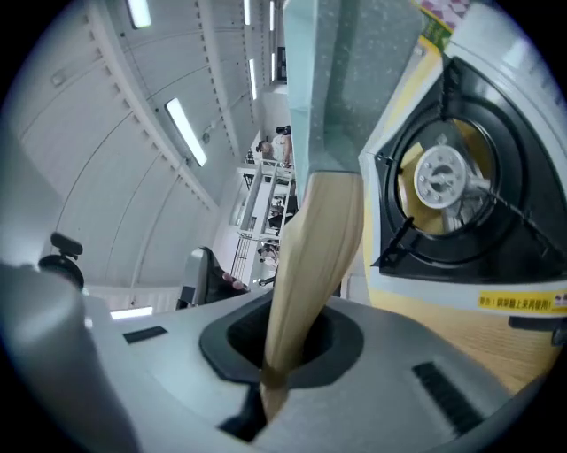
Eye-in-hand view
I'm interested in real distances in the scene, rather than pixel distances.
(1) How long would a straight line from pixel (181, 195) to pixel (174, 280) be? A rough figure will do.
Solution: Pixel (181, 195) and pixel (174, 280) sit about 1.7 m from each other.
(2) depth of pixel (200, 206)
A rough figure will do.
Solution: Pixel (200, 206) has a depth from the camera of 2.8 m.
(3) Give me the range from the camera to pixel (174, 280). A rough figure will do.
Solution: The estimated depth of pixel (174, 280) from the camera is 2.1 m.
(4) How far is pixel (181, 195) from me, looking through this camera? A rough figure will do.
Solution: The z-distance from the camera to pixel (181, 195) is 2.1 m.
